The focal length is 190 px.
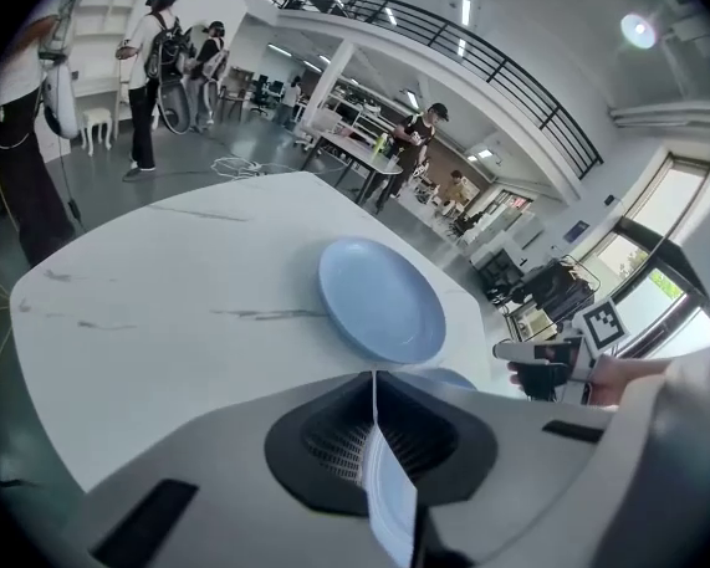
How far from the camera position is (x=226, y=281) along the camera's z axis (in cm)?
21.4

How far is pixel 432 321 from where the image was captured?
334 mm

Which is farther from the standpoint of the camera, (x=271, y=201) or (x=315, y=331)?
(x=271, y=201)

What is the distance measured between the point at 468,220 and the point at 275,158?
4797 millimetres

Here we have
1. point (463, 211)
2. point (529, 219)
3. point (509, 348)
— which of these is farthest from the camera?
point (463, 211)

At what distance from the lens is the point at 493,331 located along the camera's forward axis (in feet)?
7.487

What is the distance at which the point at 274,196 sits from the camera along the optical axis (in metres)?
0.375

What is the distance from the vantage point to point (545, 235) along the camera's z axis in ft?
8.477

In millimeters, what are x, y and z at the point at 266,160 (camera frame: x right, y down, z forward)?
(-1208, -1637, 2158)

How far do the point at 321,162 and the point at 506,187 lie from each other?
16.575 ft

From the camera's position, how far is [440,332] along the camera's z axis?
30.5 centimetres

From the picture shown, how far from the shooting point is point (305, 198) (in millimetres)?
433

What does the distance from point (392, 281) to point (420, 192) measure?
18.036 feet

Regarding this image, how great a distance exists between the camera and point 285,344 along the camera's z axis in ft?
0.672

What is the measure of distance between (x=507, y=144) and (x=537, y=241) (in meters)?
2.310

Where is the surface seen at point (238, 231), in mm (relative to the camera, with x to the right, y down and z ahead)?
(-186, -82, 271)

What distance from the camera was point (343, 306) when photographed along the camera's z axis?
281mm

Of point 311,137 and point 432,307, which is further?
point 311,137

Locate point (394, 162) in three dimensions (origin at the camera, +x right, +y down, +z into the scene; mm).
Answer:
(400, -1285, 1741)

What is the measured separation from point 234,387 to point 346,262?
25.5 cm

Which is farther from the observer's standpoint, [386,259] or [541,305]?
[541,305]

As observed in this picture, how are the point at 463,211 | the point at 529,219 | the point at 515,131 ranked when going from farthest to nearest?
the point at 463,211 > the point at 529,219 > the point at 515,131

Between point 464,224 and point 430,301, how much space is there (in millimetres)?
5363
